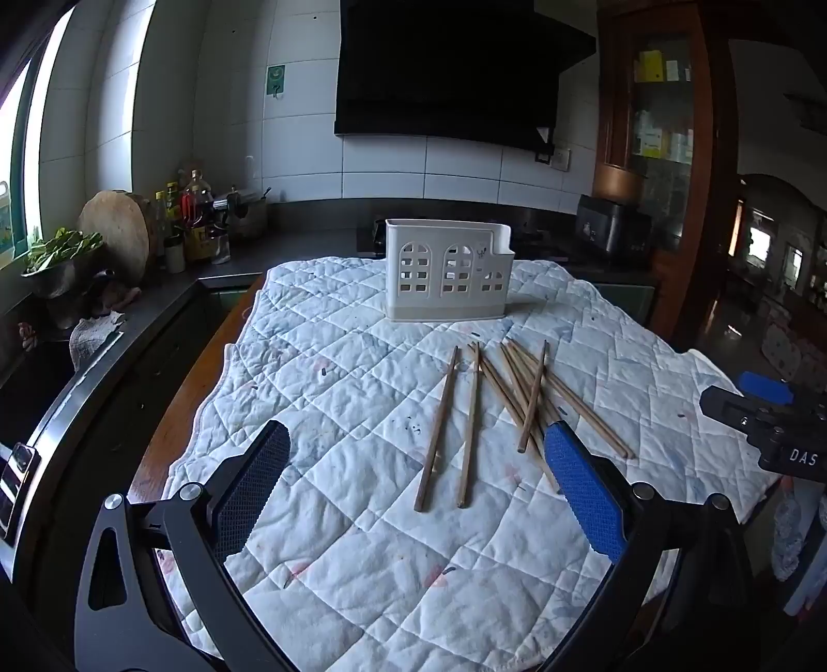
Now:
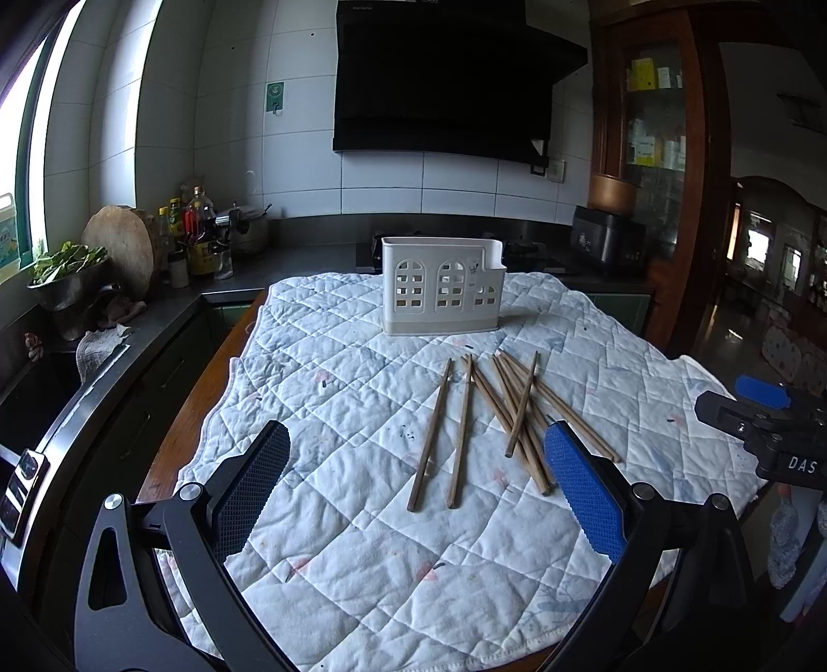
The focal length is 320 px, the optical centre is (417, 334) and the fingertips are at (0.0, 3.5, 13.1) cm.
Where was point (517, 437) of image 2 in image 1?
[529, 431]
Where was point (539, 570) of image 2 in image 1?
[554, 573]
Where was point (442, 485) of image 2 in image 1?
[451, 482]
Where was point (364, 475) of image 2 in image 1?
[367, 471]
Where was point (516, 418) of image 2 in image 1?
[528, 411]
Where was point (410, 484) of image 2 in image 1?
[417, 481]
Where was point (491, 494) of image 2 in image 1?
[503, 492]
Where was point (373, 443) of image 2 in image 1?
[376, 436]
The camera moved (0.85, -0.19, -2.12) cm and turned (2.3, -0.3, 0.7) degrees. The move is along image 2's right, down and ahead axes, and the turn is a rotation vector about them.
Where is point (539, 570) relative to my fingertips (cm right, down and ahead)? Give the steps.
In image 1: (554, 573)
Lens distortion: too large to triangulate
Estimated depth ≈ 17.3 cm
Right of the camera ≈ 8.9 cm
Down from the camera ≈ 17.2 cm
From the fingertips = (right, down, depth) − fingertips = (8.9, 17.2, 17.3) − (0.0, 3.5, 13.1) = (8.9, 13.7, 4.2) cm
Would closing now pinch that exact spot? no
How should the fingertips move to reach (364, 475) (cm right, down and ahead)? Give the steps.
In image 1: (367, 471)
Lens distortion: too large to triangulate
Estimated depth ≈ 25.8 cm
Right of the camera ≈ -4.6 cm
Down from the camera ≈ 12.3 cm
From the fingertips = (right, down, depth) − fingertips = (-4.6, 12.3, 25.8) − (0.0, 3.5, 13.1) = (-4.6, 8.8, 12.7) cm
Would closing now pinch that exact spot? no
